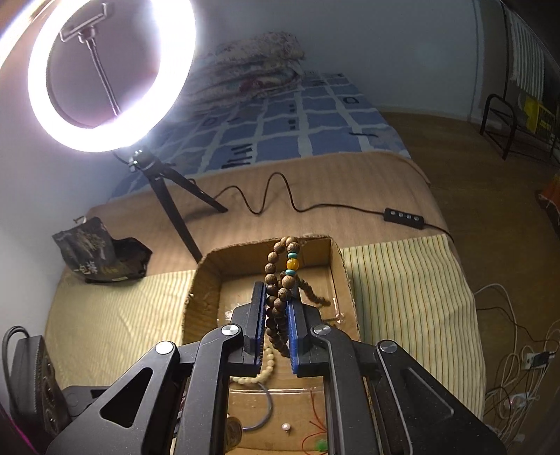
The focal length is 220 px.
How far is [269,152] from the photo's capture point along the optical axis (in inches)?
20.56

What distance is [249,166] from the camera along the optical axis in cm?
49.5

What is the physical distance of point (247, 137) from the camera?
0.612m

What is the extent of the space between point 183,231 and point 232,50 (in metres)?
0.845

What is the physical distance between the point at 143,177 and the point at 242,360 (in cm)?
76.2

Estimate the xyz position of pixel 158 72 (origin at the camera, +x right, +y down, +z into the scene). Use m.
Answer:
(-0.126, -0.171, 0.157)

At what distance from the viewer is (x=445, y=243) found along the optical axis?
0.818ft

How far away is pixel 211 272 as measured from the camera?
0.273 m

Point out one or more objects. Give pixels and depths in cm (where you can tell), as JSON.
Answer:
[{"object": "cable", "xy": [315, 206]}, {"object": "box", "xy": [200, 277], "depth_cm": 25.1}, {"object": "dark bag", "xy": [98, 256], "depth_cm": 30.0}, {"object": "ring light", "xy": [109, 77]}]

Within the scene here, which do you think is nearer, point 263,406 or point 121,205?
point 263,406

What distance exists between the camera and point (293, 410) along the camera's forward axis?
0.573 ft

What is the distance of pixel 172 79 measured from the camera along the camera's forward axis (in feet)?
0.547

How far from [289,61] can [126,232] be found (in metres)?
0.893

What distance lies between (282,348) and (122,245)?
327 mm

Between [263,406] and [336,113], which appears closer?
[263,406]

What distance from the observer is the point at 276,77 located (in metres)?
0.777

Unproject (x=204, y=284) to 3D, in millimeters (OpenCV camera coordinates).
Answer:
(-90, 66, 258)
